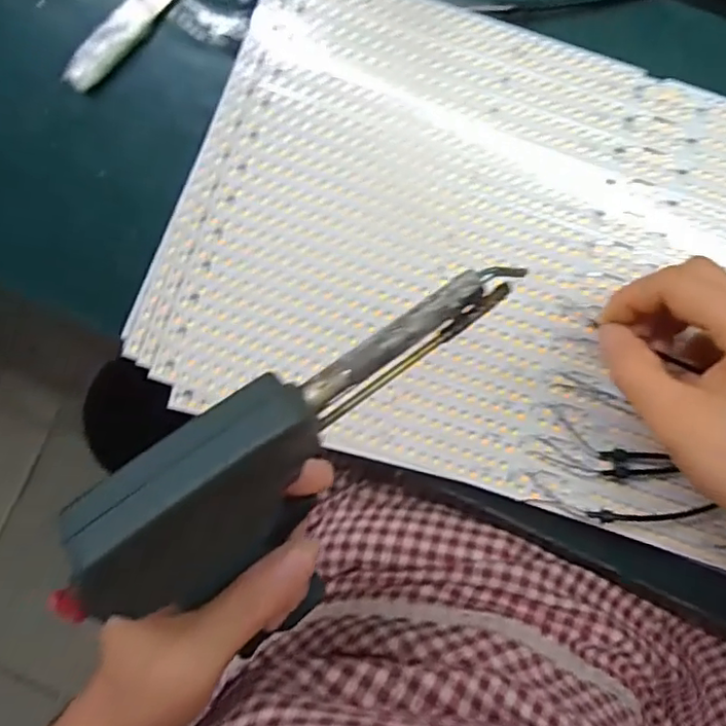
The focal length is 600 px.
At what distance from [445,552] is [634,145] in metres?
0.264

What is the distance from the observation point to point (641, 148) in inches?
11.49

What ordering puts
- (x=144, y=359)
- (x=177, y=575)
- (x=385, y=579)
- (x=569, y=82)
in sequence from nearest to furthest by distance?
(x=177, y=575) < (x=569, y=82) < (x=144, y=359) < (x=385, y=579)

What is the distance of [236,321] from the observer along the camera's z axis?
331 millimetres

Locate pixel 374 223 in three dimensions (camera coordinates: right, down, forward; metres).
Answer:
(0.008, -0.075, 0.315)

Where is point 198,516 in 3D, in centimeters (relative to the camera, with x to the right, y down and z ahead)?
(-5.2, 4.9, 22.3)

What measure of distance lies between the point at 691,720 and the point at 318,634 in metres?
0.262

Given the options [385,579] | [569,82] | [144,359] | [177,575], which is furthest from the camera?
[385,579]

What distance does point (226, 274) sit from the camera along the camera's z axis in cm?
32.9

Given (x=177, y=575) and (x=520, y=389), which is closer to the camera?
(x=177, y=575)

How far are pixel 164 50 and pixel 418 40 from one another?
0.155 m

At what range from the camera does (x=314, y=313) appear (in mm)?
325

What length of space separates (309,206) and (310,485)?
5.60 inches

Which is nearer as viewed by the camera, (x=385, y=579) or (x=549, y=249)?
(x=549, y=249)

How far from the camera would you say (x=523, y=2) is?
313mm

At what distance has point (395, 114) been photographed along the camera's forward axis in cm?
30.8

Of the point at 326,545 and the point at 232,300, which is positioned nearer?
the point at 232,300

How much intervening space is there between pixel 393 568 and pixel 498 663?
0.083m

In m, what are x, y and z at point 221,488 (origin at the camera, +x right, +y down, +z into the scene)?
(-0.044, 0.039, 0.218)

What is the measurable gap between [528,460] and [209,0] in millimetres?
318

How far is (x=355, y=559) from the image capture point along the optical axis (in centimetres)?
40.2

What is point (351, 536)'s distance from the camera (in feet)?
1.340

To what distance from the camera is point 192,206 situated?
33.1 cm
